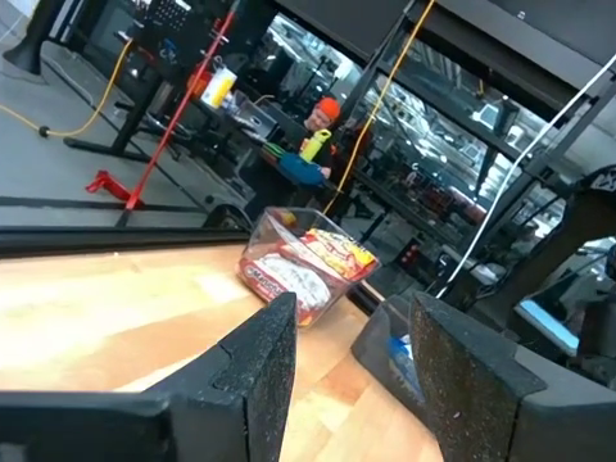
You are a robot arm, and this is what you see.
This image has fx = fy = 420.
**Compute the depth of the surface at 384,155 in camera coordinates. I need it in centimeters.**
I'd estimate 348.1 cm.

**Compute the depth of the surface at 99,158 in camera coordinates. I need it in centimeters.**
I'd estimate 262.4 cm.

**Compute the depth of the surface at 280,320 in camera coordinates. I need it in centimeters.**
I'd estimate 8.6 cm.

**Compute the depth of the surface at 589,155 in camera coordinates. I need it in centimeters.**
I'd estimate 324.1 cm.

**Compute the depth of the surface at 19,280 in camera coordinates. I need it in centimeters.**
I'd estimate 33.5 cm.

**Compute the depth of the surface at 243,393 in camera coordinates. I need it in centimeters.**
I'd estimate 5.8 cm.

